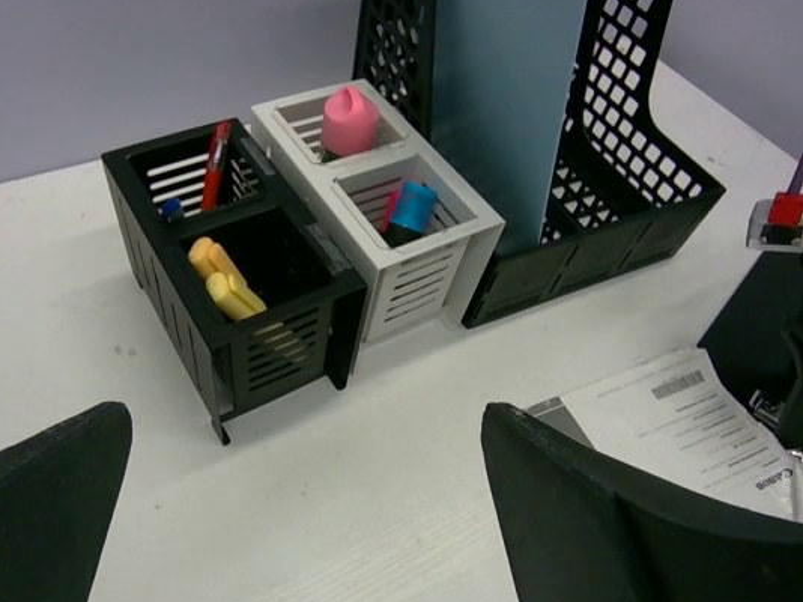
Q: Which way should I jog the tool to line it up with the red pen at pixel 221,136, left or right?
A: Left
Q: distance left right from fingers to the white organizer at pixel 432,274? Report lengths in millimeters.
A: 83 millimeters to the right
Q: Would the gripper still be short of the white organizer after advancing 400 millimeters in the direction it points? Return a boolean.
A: False
